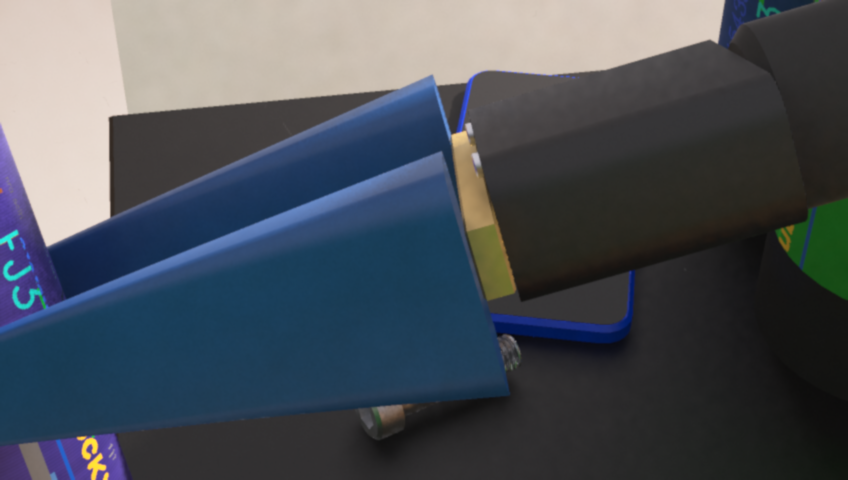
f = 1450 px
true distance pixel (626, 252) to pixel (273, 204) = 0.100 m
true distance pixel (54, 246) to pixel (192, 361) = 0.097 m
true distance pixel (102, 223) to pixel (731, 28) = 0.261 m
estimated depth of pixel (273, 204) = 0.338 m
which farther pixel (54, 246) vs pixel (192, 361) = pixel (54, 246)
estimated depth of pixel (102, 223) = 0.342 m
